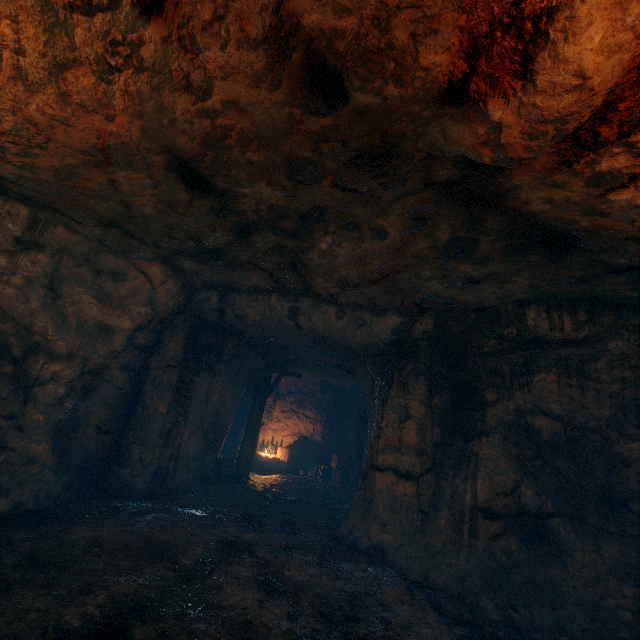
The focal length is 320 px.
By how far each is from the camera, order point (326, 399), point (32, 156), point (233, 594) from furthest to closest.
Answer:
point (326, 399)
point (233, 594)
point (32, 156)

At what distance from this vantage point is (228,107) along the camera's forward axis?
304 cm

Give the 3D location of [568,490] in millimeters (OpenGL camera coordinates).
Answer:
(4799, -3293, -6180)

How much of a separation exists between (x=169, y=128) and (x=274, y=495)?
33.3 feet

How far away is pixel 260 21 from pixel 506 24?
1753 mm

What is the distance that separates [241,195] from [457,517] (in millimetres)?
6871

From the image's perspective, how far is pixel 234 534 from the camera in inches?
235

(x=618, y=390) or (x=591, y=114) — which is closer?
(x=591, y=114)

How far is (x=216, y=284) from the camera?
8.29 meters

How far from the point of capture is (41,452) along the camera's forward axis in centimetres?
595

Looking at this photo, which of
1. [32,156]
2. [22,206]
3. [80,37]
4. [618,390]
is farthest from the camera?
[618,390]

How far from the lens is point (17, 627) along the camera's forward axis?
2738 millimetres

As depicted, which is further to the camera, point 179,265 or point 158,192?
point 179,265

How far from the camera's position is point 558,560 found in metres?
5.66

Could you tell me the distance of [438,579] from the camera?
17.9 ft

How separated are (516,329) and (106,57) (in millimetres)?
7039

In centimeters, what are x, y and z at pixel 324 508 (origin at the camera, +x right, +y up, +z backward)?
(13, -550, -934)

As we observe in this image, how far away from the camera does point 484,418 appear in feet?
23.1

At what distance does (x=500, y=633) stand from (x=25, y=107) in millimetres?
8550

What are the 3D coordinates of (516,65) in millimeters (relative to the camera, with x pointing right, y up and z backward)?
(1349, 1748, -2197)

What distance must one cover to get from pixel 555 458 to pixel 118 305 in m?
9.99

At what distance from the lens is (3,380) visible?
20.3 ft

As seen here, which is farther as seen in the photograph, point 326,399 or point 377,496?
point 326,399
